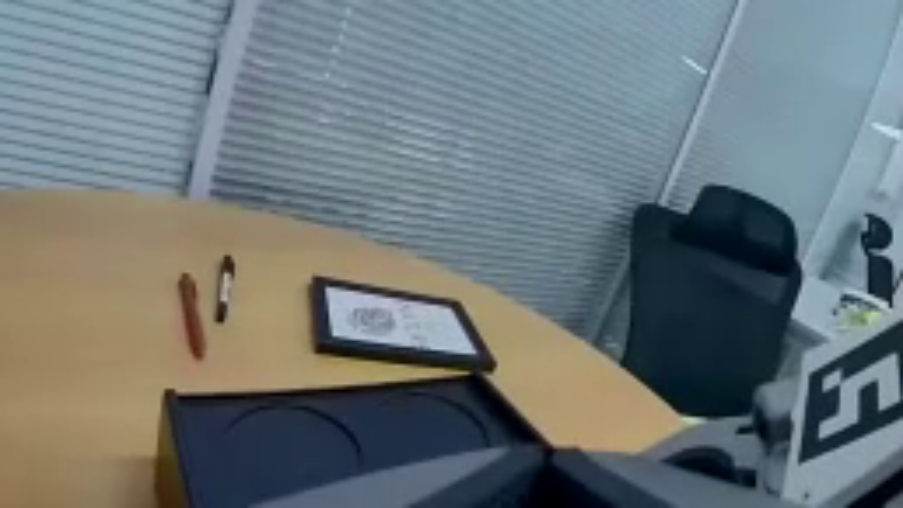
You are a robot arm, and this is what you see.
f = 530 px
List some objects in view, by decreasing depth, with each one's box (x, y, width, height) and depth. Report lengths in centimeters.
- black office chair: [623, 186, 179, 231]; 130.2 cm
- black framed picture: [312, 277, 185, 94]; 56.8 cm

